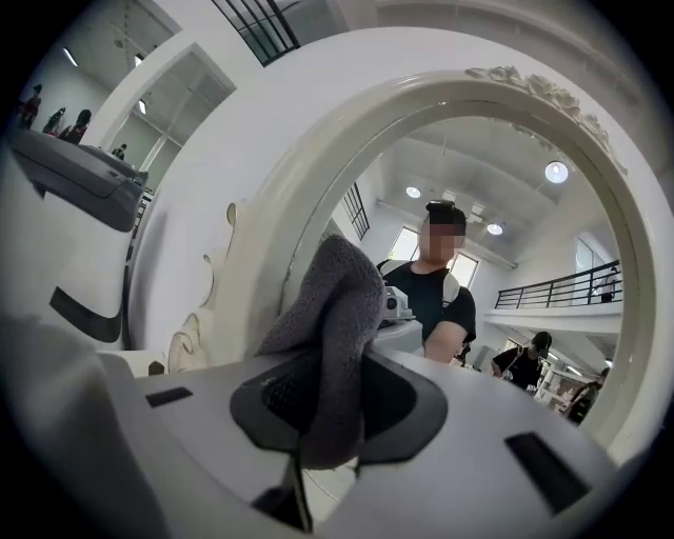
depth to the spot at pixel <266, 162> (mm)	146
depth to the cloth at <334, 315> (mm)	93
depth to the spot at pixel <382, 123> (mm)	132
